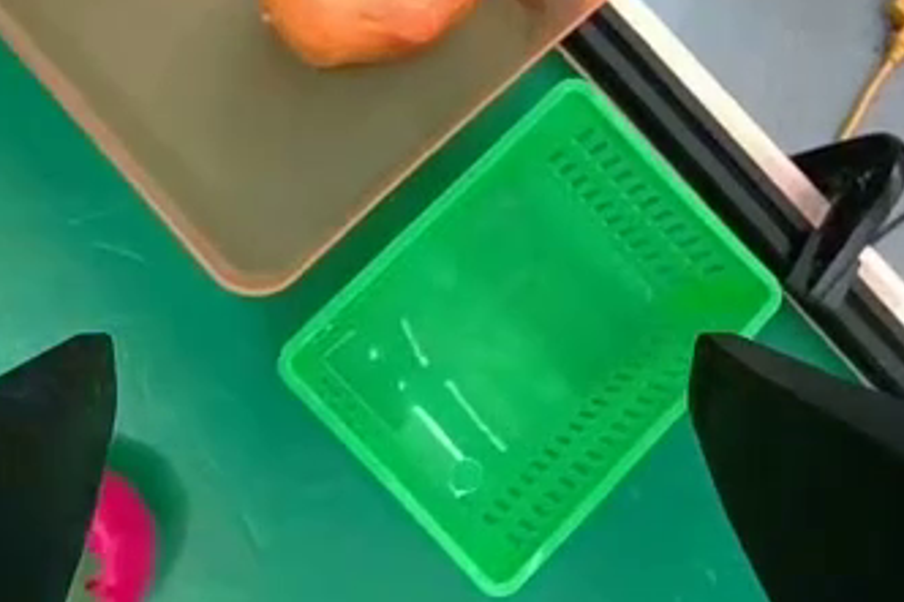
(1) How far ahead of the fingertips, in the direction they point, is the bright green bin seen at column 524, row 388?
Solution: 219 millimetres.
(2) If I want the fingers aimed exactly at the bright green bin seen at column 524, row 388, how do I shift them without going forward?
Solution: Right 63 millimetres, down 130 millimetres.
